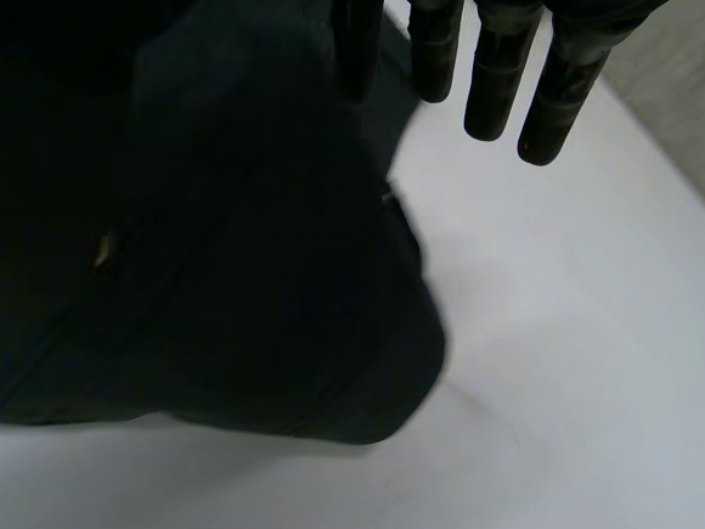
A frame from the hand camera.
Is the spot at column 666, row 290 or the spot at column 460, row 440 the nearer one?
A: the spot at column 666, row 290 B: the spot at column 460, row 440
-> B
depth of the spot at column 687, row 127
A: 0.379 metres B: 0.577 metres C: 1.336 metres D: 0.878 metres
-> B
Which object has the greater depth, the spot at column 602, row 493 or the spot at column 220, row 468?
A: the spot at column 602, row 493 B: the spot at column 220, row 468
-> A
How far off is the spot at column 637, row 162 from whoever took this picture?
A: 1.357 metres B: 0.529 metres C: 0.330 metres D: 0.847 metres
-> B
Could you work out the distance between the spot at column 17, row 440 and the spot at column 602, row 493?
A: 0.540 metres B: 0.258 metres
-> B
